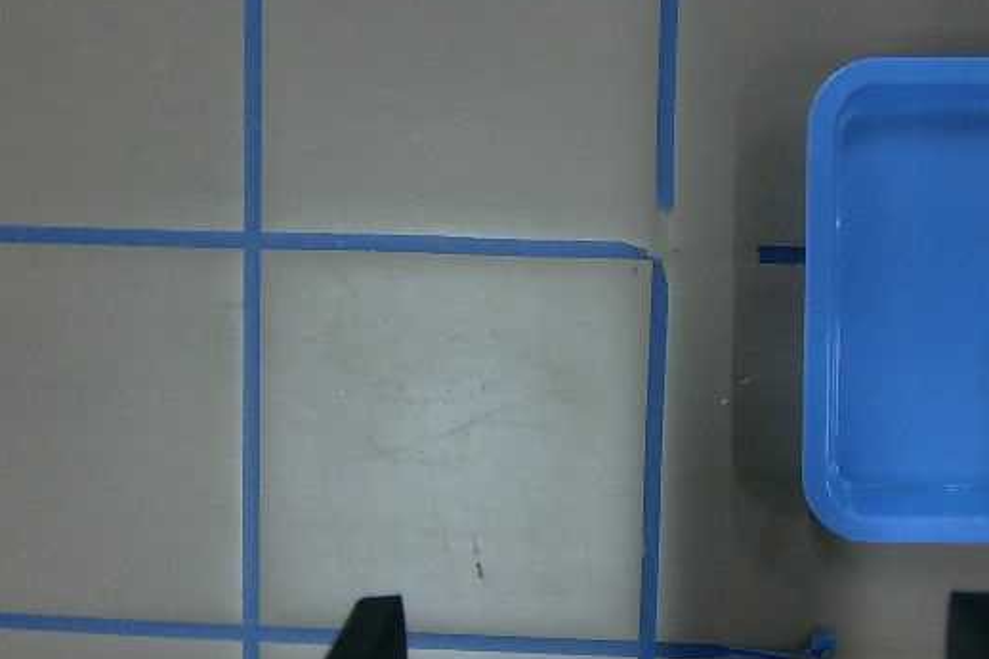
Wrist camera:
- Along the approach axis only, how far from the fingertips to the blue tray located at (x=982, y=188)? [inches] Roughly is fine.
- 14 in.
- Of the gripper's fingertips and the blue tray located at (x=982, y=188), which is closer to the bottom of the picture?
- The gripper's fingertips are nearer the bottom of the picture than the blue tray located at (x=982, y=188).
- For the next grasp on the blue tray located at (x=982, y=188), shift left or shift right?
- That's right.
